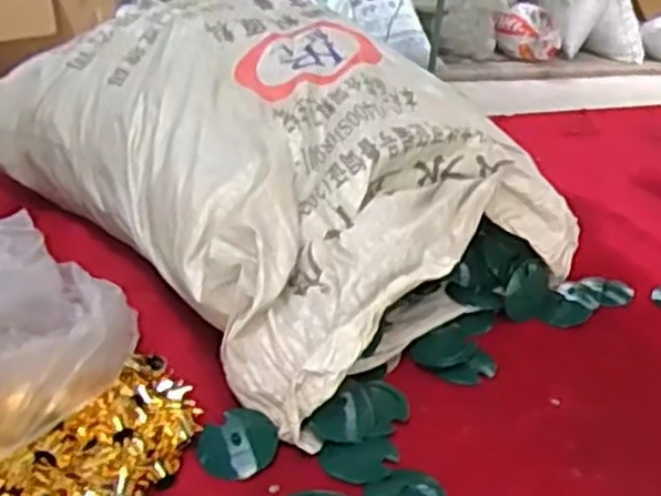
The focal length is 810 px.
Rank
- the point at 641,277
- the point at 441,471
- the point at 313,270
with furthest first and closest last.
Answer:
the point at 641,277 → the point at 313,270 → the point at 441,471

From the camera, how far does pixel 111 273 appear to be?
1.035 meters

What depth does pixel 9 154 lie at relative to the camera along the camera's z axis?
4.098ft

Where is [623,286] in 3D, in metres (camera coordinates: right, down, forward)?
(0.423, 0.056, 1.133)

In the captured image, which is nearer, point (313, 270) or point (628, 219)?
point (313, 270)

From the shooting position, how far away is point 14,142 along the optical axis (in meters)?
1.225

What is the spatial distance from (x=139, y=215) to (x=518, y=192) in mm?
459

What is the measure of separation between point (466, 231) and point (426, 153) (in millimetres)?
109

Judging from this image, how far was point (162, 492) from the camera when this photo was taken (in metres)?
0.745

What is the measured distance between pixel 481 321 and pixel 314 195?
279 millimetres

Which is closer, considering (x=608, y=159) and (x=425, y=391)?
(x=425, y=391)

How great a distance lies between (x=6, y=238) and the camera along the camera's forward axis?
865 mm

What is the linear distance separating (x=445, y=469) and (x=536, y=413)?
148 mm

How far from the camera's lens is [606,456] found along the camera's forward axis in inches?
31.97

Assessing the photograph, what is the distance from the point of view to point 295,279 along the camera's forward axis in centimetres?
87.2

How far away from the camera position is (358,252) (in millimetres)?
853

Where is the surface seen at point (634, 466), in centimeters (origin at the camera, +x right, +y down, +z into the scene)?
(31.1, 22.3, 79.8)

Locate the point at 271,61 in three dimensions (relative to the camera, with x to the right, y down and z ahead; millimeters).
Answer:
(-75, -238, 1055)

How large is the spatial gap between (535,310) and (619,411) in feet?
0.630

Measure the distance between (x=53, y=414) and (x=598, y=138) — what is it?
127.5cm

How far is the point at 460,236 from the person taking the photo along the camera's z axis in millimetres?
924

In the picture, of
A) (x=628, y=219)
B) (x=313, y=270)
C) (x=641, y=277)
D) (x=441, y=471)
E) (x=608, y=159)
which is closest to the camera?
(x=441, y=471)

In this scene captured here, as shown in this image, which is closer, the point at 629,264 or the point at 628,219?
the point at 629,264
